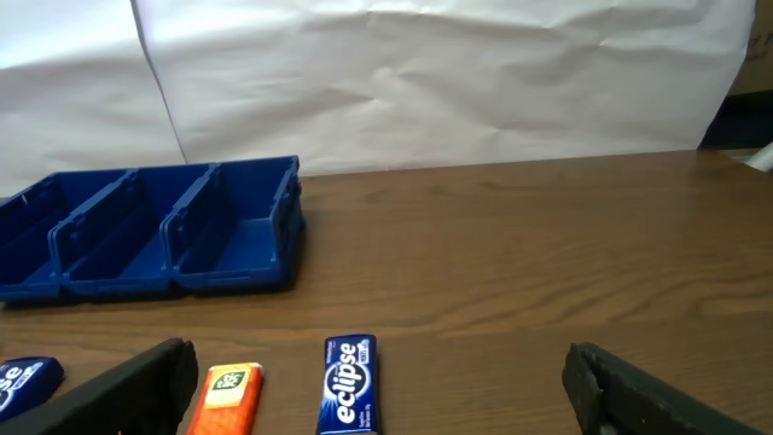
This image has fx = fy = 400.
If the blue pack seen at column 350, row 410 were moved to the other side of the blue packet seen at column 33, row 373, which way would it travel in the picture, left or right?
Left

Which side of the blue pack needs a block so the blue packet seen at column 33, row 373 can't slide sideways into it, left or right, from the camera's view?
Left

